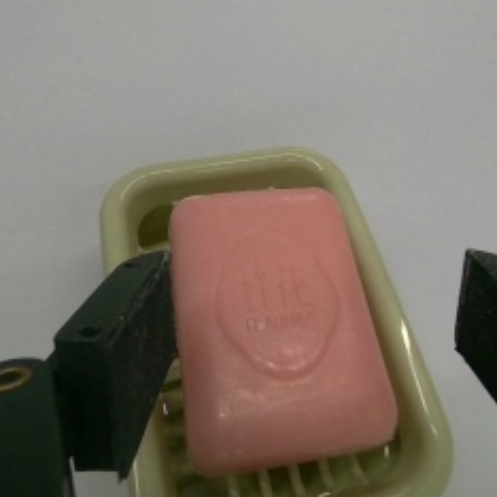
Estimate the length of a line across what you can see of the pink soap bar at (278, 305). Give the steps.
True span ≈ 7.8 cm
Endpoints: (266, 190), (296, 465)
Span in the image = √((296 - 266)² + (465 - 190)²) = 277 px
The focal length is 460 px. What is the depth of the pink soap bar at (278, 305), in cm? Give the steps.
Depth = focal length × true span / span in the image = 460 × 7.8 / 277 = 13.0 cm
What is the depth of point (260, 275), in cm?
13.0
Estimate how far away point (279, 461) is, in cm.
11.4
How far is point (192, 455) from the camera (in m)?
0.113
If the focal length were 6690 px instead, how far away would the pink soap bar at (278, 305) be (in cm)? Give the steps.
Depth = focal length × true span / span in the image = 6690 × 7.8 / 277 = 188.4 cm
